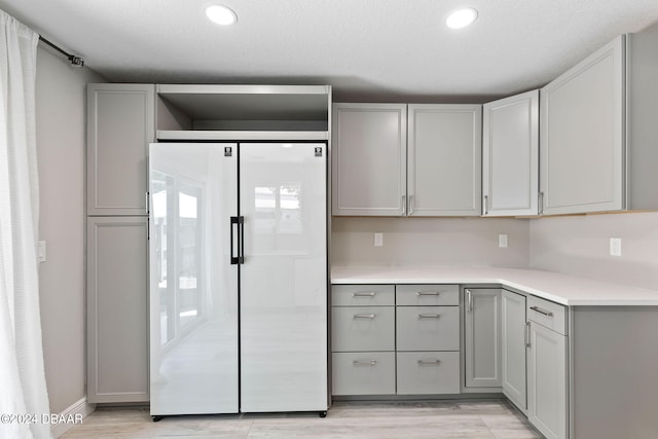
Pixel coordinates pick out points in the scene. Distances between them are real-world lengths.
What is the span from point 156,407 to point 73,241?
1210mm

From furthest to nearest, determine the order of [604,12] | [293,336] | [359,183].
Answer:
[359,183], [293,336], [604,12]

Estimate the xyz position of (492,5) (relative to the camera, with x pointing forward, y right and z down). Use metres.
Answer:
(1.64, 0.78, -1.02)

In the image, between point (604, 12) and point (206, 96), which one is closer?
point (604, 12)

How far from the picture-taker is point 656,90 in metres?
1.72

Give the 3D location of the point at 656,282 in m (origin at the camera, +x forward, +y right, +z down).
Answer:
(1.98, 1.90, 0.36)

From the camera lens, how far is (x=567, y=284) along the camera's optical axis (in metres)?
2.21

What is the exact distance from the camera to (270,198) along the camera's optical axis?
2234 millimetres

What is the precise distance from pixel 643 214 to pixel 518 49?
4.07 ft

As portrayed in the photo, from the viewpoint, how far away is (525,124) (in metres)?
2.53

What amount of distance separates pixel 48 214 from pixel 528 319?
9.76ft

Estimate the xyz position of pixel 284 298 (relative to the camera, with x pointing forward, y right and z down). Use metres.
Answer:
(2.26, -0.29, 0.52)

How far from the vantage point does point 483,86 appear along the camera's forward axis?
262 centimetres

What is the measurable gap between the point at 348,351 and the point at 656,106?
7.35 feet

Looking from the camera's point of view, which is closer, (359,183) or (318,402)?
(318,402)

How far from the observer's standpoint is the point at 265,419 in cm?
229

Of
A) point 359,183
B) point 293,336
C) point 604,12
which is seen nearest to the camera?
point 604,12

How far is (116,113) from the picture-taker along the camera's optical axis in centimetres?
233

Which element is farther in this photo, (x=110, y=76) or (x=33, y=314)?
(x=110, y=76)

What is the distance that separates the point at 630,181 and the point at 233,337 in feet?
7.92

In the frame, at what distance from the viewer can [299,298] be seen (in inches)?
89.3

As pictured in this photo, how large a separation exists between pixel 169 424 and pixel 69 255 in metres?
1.27

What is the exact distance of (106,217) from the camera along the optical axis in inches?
91.3
